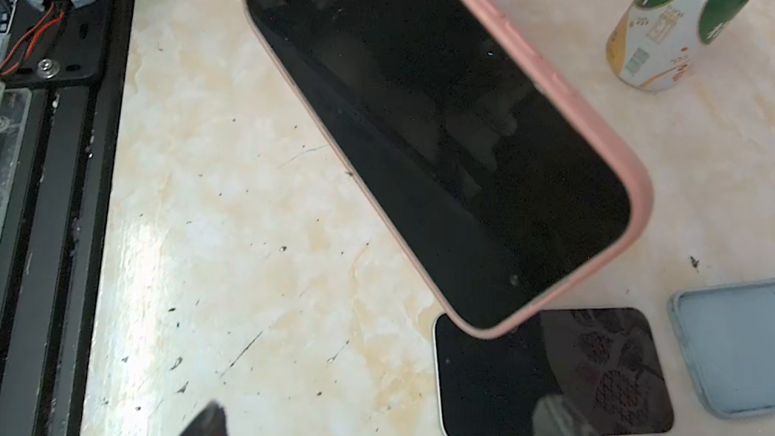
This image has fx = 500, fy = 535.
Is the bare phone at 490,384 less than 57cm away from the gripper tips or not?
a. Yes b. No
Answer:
a
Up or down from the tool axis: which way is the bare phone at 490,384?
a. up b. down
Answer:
b
